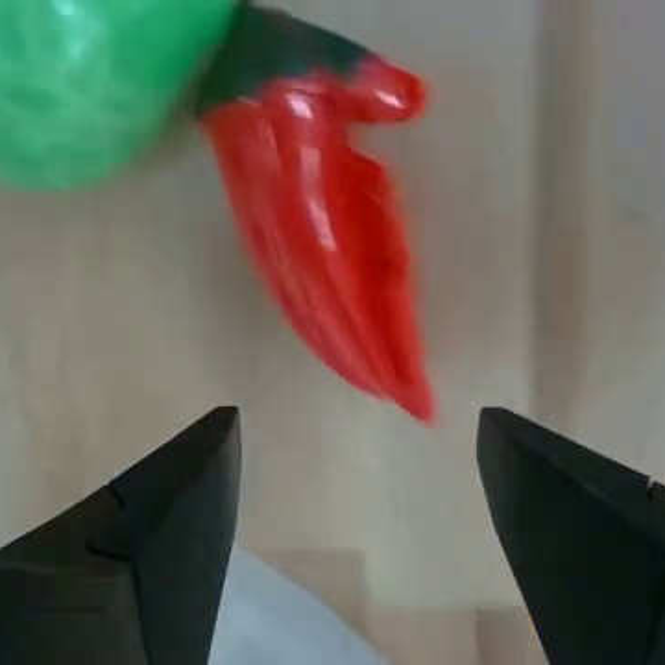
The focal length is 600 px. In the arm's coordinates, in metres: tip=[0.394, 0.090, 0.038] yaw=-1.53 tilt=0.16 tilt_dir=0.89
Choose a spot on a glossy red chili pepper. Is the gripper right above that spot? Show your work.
Glossy red chili pepper: at (298, 84)
Spot straight below the gripper: (377, 395)
Gap right in the image ≈ -0.017 m
Gap up in the image ≈ 0.063 m
Image right, in the arm's axes = (cos(yaw), sin(yaw)) = (cos(-1.53), sin(-1.53)) = (0.041, -0.999)
Image up, in the arm's axes = (-sin(yaw), cos(yaw)) = (0.999, 0.041)
Move = gap right * image right + gap up * image up = -0.017 * (0.041, -0.999) + 0.063 * (0.999, 0.041) = (0.062, 0.020) m
Goal = tip + move = (0.394, 0.090) + (0.062, 0.020) = (0.456, 0.110) m
Length of the move = sqrt(0.062^2 + 0.020^2) = 0.065 m
Lined up (within 0.02 m)? 0.065 >= 0.02, so no
